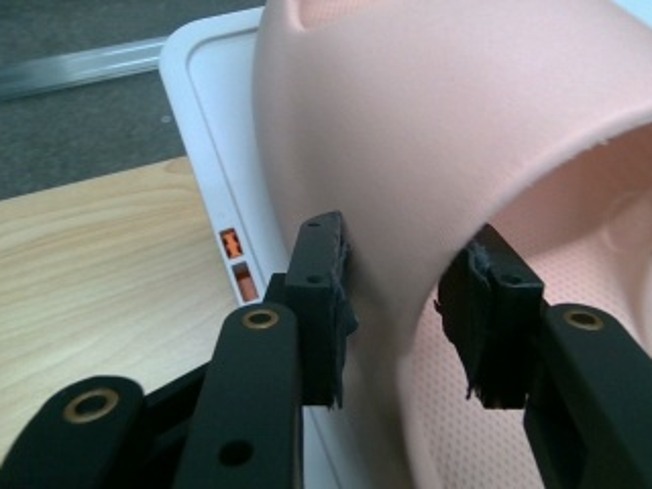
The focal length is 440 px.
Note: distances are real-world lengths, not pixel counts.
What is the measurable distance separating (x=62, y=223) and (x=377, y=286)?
0.294m

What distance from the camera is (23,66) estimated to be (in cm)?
106.2

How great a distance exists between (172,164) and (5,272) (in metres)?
0.130

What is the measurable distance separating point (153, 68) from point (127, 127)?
175 mm

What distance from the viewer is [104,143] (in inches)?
40.01

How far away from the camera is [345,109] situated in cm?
10.5

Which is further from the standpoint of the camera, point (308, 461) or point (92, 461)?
point (308, 461)

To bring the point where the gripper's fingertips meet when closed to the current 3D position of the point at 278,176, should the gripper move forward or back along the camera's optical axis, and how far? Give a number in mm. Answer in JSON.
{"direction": "forward", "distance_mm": 30}

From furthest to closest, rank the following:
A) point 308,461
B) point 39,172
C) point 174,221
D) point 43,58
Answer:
1. point 43,58
2. point 39,172
3. point 174,221
4. point 308,461

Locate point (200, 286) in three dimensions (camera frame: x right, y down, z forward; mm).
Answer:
(-86, 29, 309)

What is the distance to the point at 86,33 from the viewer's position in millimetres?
1107

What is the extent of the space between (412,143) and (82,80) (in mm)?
1199

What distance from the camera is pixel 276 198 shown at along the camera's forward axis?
0.481 feet

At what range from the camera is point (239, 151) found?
154mm

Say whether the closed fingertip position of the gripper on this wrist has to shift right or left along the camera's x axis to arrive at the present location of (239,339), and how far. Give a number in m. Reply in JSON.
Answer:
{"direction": "left", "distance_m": 0.029}

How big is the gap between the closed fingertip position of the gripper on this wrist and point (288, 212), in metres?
0.041

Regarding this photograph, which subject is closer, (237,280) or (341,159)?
(341,159)

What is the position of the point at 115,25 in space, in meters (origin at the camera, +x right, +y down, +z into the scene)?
(-0.526, -0.549, 1.121)

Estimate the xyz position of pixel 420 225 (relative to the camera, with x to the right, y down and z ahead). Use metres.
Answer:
(0.018, -0.004, 0.085)

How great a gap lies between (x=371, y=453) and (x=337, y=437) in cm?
1.1

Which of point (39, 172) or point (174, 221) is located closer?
point (174, 221)

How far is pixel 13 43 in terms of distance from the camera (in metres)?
1.080

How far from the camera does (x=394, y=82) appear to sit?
0.096 metres

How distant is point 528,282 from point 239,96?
123 mm

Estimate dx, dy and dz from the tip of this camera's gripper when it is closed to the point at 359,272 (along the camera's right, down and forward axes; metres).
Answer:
(-0.008, 0.000, -0.012)

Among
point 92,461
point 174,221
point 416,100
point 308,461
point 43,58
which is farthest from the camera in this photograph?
point 43,58

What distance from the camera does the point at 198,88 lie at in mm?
160
